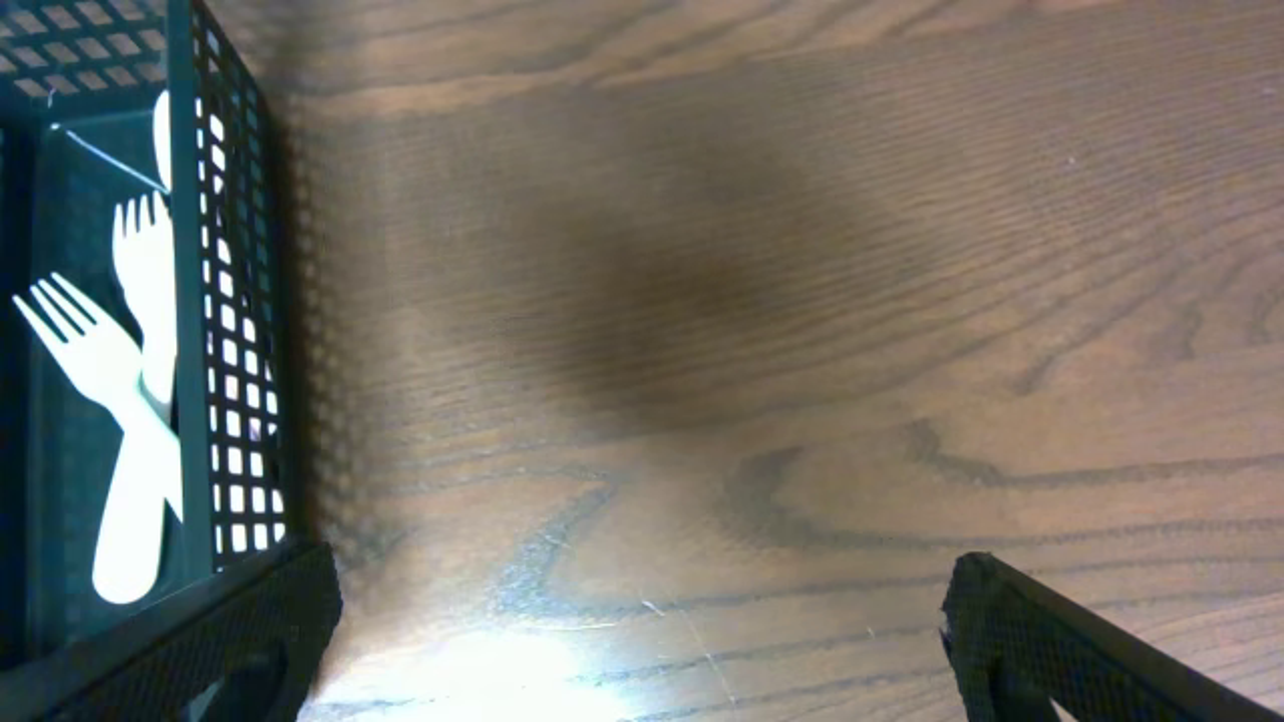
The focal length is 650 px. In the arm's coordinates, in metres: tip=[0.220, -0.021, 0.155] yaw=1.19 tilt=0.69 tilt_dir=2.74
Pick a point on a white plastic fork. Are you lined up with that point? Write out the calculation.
White plastic fork: at (95, 353)
Where the gripper would land if it went straight down: (631, 557)
Error right in the image ≈ -0.213 m
Error up in the image ≈ 0.076 m
Image right, in the arm's axes = (cos(yaw), sin(yaw)) = (cos(1.19), sin(1.19)) = (0.372, 0.928)
Image up, in the arm's axes = (-sin(yaw), cos(yaw)) = (-0.928, 0.372)
Move = error right × image right + error up × image up = -0.213 × (0.372, 0.928) + 0.076 × (-0.928, 0.372) = (-0.150, -0.169) m
Target = tip + move = (0.220, -0.021) + (-0.150, -0.169) = (0.070, -0.190) m
Distance to move = √((-0.150)² + (-0.169)²) = 0.226 m
Lined up (within 0.02 m)? 0.226 ≥ 0.02, so no
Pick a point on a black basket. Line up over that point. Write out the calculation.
Black basket: at (95, 53)
Where the gripper would land if it went straight down: (631, 557)
Error right in the image ≈ -0.216 m
Error up in the image ≈ 0.193 m
Image right, in the arm's axes = (cos(yaw), sin(yaw)) = (cos(1.19), sin(1.19)) = (0.372, 0.928)
Image up, in the arm's axes = (-sin(yaw), cos(yaw)) = (-0.928, 0.372)
Move = error right × image right + error up × image up = -0.216 × (0.372, 0.928) + 0.193 × (-0.928, 0.372) = (-0.259, -0.129) m
Target = tip + move = (0.220, -0.021) + (-0.259, -0.129) = (-0.039, -0.150) m
Distance to move = √((-0.259)² + (-0.129)²) = 0.289 m
Lined up to begin with (within 0.02 m)? 0.289 ≥ 0.02, so no
